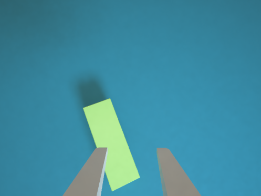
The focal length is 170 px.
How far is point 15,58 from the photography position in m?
0.238

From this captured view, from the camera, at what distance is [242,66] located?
305 mm

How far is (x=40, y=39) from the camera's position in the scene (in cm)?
25.0

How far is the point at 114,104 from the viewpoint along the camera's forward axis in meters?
0.251

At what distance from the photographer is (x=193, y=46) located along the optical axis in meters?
0.295

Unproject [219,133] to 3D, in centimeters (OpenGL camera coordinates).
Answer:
(14.1, -5.6, -27.1)

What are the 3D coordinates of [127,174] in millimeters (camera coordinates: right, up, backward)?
(-4, -86, -196)

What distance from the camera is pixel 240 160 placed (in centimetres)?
26.8

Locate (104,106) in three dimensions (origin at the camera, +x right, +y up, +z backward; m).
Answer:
(-0.032, -0.011, -0.206)

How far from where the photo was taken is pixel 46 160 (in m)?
0.221

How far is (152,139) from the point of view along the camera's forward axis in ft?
0.822

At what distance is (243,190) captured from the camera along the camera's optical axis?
0.260m
